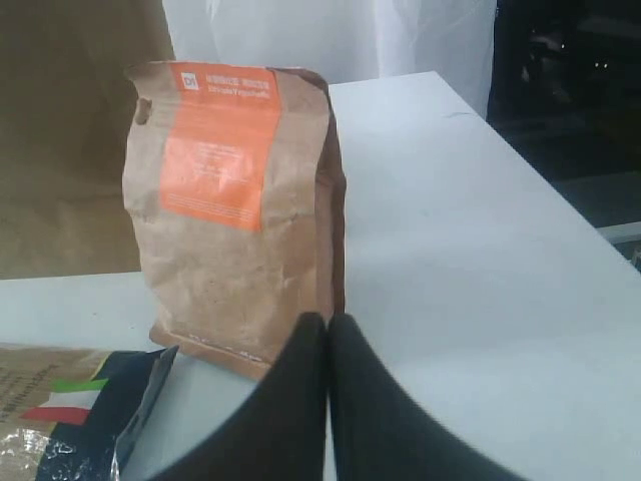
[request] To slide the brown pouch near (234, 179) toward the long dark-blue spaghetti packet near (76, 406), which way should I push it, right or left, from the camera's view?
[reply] left
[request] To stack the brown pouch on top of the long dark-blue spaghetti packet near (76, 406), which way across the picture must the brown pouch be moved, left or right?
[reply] left
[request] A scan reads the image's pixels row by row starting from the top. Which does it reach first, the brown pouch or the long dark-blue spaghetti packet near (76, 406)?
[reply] the brown pouch
